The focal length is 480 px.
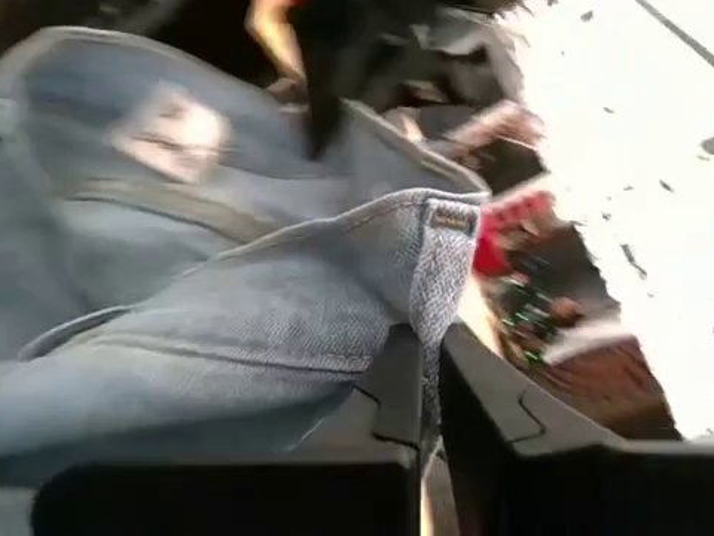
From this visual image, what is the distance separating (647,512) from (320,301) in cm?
8.8

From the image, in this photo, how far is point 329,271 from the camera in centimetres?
11.9

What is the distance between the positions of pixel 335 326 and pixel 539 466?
0.068 metres

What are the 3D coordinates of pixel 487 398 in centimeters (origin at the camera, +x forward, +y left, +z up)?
(6.8, -1.9, -1.9)

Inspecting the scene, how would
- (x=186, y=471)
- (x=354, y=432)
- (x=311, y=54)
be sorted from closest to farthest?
(x=186, y=471) < (x=354, y=432) < (x=311, y=54)

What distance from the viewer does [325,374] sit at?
11.3cm

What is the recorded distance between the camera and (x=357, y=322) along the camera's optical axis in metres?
0.114

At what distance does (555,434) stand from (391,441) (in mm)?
20

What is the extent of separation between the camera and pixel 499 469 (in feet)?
0.205

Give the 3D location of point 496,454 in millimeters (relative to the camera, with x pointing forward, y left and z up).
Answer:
(63, -19, -25)

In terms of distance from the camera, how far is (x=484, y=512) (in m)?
0.069

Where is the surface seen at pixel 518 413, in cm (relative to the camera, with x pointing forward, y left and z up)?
(6.4, -2.2, -1.9)

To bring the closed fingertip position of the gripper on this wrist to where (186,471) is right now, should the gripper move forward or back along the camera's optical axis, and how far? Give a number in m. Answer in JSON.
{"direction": "back", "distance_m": 0.074}

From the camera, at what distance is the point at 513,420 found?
0.062 metres

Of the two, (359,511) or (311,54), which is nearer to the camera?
(359,511)

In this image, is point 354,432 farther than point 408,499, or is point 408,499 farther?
point 354,432

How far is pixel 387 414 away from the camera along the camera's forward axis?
0.208 feet

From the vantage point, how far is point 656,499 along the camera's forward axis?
3.5 centimetres

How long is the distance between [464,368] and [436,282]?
0.030m

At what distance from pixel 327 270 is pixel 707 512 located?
92 mm

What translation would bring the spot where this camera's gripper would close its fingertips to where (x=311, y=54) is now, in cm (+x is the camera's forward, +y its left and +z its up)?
(14.8, 3.8, 13.3)

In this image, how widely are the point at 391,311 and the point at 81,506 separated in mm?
81

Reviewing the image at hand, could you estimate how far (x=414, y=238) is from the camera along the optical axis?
0.106m

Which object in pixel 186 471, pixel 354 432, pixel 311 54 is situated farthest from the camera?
pixel 311 54

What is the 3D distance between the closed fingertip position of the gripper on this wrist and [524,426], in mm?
49
